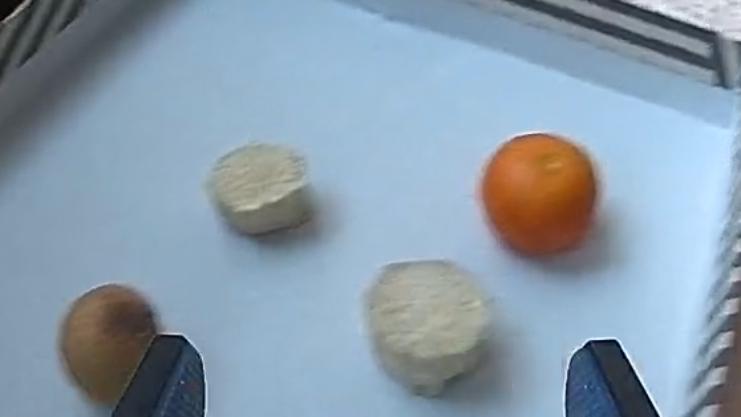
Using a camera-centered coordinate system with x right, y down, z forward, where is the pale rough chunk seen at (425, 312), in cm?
(1.1, 3.5, 19.3)

